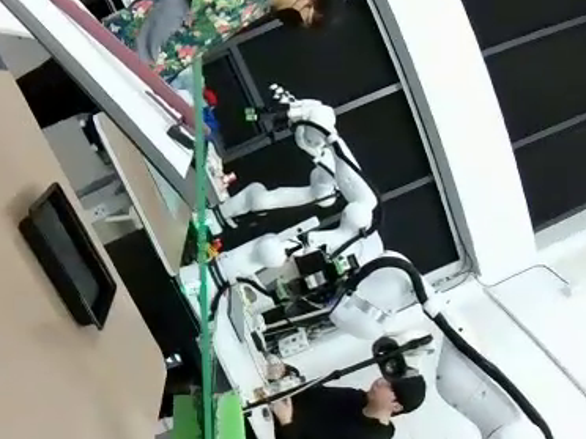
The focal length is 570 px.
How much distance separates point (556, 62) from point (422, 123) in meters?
1.49

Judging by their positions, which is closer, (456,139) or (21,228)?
(21,228)

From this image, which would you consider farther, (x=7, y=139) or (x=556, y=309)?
(x=556, y=309)

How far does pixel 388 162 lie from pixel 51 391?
174.45 inches

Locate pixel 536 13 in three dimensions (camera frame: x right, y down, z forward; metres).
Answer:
(2.206, -1.856, 4.585)

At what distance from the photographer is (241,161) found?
15.400ft

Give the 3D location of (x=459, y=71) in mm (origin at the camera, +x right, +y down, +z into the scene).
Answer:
(1355, -1199, 4393)

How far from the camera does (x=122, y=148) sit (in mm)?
1778

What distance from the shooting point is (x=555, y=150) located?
4.95 metres

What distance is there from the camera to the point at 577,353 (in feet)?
11.83

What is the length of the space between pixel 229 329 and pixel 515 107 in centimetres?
370.2

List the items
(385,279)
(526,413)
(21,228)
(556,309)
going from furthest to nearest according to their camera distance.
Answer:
(556,309)
(385,279)
(526,413)
(21,228)

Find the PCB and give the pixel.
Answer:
(202, 268)

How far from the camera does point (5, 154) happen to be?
2.279ft

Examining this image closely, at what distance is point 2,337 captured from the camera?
20.09 inches

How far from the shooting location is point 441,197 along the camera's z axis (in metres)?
4.93

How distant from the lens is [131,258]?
2.36m

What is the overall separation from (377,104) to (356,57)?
1.390ft
